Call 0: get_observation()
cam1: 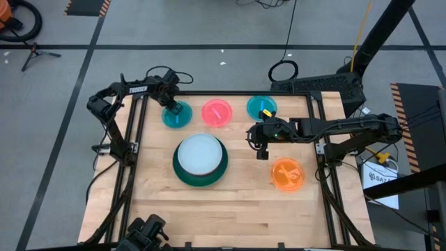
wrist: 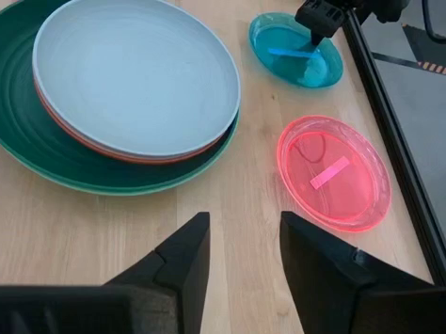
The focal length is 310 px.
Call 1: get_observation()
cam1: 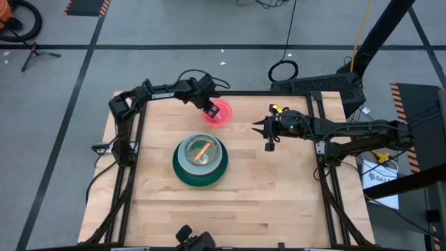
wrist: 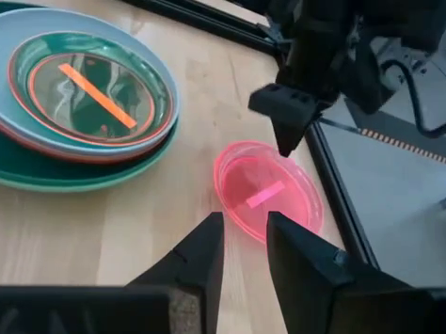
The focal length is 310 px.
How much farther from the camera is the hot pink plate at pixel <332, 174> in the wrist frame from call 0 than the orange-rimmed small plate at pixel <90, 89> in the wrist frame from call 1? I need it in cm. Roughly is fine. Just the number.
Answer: 6
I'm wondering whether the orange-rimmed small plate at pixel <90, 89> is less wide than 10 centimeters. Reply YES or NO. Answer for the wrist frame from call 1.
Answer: NO
